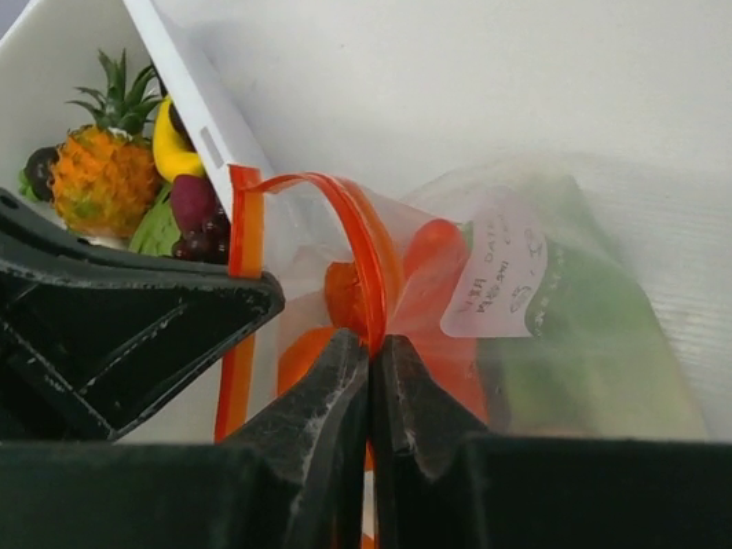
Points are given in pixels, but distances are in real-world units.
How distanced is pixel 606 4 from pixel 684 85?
9.2 centimetres

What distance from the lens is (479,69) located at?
0.480 meters

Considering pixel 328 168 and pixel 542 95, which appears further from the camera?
pixel 328 168

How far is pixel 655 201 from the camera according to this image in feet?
1.284

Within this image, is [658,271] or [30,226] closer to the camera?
[30,226]

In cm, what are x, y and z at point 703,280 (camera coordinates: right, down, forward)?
(21.3, 0.3, 36.7)

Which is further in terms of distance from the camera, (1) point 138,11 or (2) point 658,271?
(1) point 138,11

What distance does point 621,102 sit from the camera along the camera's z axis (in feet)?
1.367

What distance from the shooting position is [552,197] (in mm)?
423

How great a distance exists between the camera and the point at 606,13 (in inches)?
17.17

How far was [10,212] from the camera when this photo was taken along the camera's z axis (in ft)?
0.767

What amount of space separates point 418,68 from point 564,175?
0.167m

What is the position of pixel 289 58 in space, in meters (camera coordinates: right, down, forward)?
(-0.075, -0.214, 0.585)

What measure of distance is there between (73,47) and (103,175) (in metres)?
0.153

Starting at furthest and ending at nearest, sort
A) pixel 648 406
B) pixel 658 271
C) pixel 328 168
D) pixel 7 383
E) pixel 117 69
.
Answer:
pixel 117 69, pixel 328 168, pixel 658 271, pixel 648 406, pixel 7 383

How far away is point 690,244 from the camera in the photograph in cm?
37.6

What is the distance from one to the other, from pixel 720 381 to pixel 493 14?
32.8 centimetres

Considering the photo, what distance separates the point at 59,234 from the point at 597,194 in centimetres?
33.6

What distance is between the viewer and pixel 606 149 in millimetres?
415

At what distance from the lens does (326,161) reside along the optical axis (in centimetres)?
53.5

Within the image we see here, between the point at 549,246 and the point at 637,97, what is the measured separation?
127mm

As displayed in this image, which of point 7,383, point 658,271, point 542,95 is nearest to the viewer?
point 7,383

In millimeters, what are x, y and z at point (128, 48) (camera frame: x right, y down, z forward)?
(-248, -237, 622)
